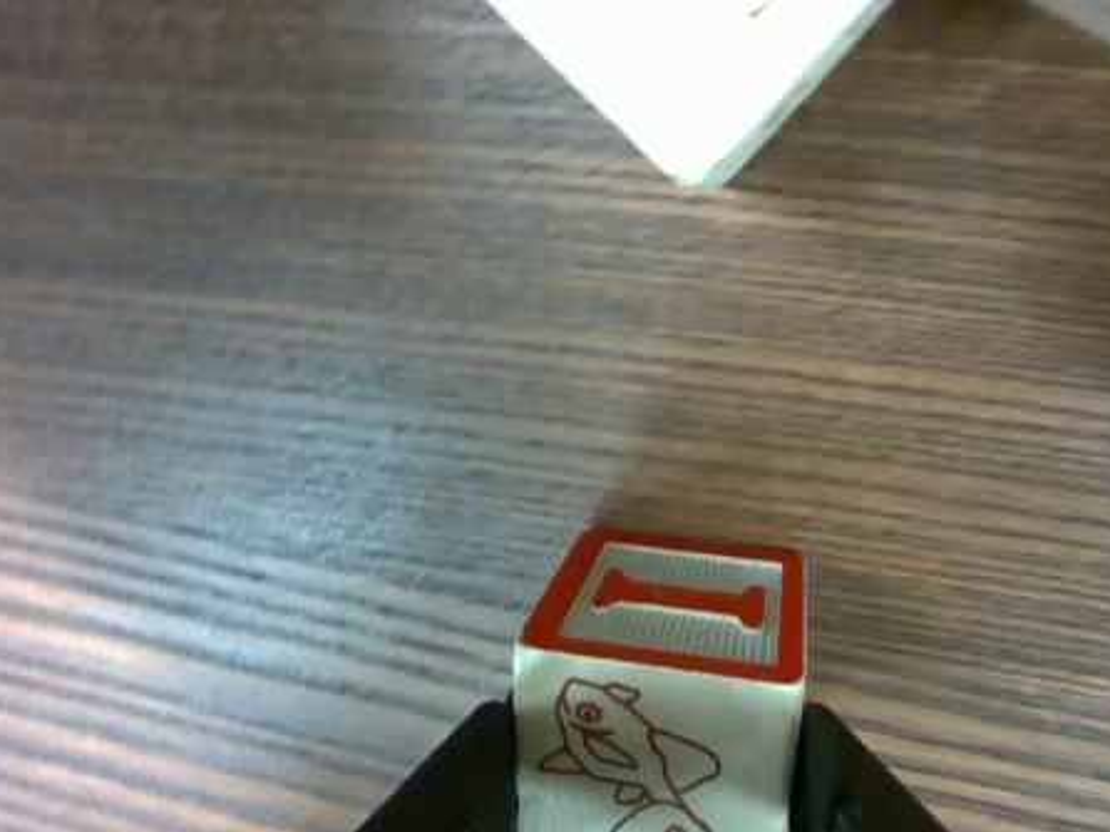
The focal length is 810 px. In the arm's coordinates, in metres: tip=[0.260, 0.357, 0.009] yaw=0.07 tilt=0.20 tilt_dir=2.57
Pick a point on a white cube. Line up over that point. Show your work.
White cube: pixel (659, 654)
Spot straight below the gripper: (653, 740)
Offset right in the image ≈ 0.001 m
Offset up in the image ≈ 0.015 m
Image right, in the arm's axes = (cos(yaw), sin(yaw)) = (cos(0.07), sin(0.07)) = (0.998, 0.070)
Image up, in the arm's axes = (-sin(yaw), cos(yaw)) = (-0.070, 0.998)
Move = offset right × image right + offset up × image up = 0.001 × (0.998, 0.070) + 0.015 × (-0.070, 0.998) = (0.000, 0.015) m
Target = tip + move = (0.260, 0.357) + (0.000, 0.015) = (0.260, 0.372) m
Distance to move = √(0.000² + 0.015²) = 0.015 m
Lined up before moving (within 0.02 m)? 0.015 < 0.02, so yes
